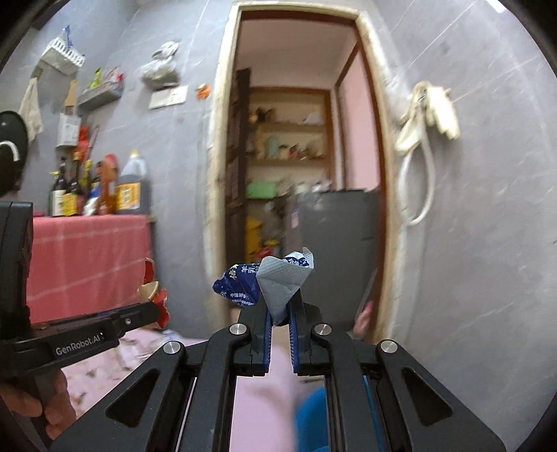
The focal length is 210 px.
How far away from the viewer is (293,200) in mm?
1261

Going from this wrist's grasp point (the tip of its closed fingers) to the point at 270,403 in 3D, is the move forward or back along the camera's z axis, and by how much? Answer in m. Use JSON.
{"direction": "forward", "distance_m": 0.078}

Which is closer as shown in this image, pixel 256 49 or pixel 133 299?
pixel 133 299

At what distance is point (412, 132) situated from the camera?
59.0cm

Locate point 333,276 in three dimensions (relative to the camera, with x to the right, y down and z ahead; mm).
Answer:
(315, 248, 1140)

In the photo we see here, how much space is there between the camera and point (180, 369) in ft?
0.20

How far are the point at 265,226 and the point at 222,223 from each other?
0.98 m

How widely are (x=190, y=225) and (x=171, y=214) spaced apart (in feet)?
0.30

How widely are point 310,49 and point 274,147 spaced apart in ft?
3.50

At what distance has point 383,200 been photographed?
0.84 metres

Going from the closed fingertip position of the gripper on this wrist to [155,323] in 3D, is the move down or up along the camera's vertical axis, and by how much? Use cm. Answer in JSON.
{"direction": "down", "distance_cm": 4.6}

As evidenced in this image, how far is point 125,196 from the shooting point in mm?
624

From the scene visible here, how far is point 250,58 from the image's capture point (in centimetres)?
155.0

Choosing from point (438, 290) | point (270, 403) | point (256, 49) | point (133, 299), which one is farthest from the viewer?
point (256, 49)

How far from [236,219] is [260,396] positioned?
1.37 meters

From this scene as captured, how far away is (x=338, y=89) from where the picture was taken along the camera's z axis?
5.666ft

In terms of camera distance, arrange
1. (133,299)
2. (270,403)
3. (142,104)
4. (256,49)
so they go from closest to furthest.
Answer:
(270,403) → (133,299) → (142,104) → (256,49)

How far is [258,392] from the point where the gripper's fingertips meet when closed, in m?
0.21

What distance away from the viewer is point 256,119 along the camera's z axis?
1.93 m

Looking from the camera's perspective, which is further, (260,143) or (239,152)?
(260,143)

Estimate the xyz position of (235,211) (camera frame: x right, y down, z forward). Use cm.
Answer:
(-29.3, -14.9, 151.7)

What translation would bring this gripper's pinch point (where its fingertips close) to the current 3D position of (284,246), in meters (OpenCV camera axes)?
(0.058, 0.073, 1.492)

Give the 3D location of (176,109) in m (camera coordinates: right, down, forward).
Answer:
(-0.400, -0.491, 0.685)

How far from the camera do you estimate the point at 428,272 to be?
692mm

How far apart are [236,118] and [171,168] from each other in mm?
1034

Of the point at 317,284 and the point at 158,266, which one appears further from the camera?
the point at 317,284

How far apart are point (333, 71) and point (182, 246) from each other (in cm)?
219.6
